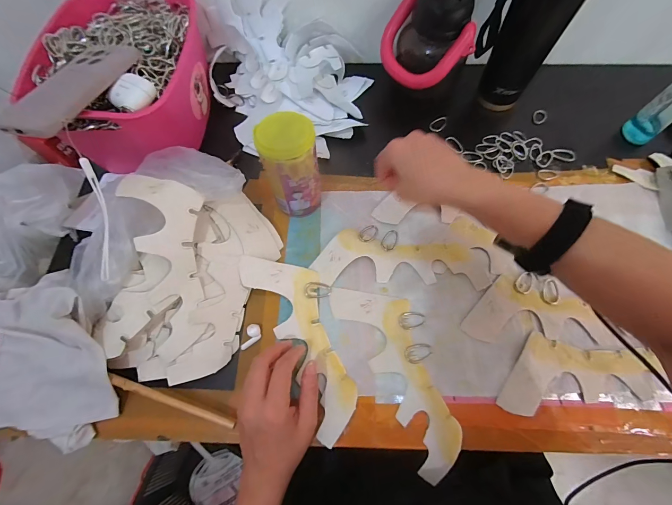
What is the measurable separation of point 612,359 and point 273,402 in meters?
0.383

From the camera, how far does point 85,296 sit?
331 millimetres

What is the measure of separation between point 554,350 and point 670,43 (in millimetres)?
492

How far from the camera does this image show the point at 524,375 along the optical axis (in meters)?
0.340

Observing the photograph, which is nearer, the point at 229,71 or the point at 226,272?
the point at 226,272

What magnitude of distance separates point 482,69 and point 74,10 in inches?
23.97

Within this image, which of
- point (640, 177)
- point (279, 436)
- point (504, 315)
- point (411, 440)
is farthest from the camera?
point (640, 177)

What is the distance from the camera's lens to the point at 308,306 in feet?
1.249

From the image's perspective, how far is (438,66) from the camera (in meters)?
0.438

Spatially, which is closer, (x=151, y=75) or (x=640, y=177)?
(x=151, y=75)

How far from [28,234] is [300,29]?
19.26 inches

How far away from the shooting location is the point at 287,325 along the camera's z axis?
1.220 feet

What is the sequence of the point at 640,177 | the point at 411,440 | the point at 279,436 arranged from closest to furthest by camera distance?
the point at 279,436, the point at 411,440, the point at 640,177

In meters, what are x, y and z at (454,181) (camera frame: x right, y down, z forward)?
(0.115, -0.069, 0.295)

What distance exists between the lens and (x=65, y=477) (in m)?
0.975

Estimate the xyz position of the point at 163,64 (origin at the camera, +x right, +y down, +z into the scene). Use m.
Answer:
(-0.227, -0.247, 0.400)

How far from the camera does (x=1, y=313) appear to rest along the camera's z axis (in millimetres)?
340

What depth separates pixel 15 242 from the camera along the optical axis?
1.271 feet

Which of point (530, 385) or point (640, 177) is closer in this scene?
point (530, 385)

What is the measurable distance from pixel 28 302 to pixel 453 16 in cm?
62.4

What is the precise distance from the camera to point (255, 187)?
44.7 centimetres

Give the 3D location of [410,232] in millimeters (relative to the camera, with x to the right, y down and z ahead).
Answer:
(102, -28, 414)

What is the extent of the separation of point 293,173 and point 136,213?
19.3 cm
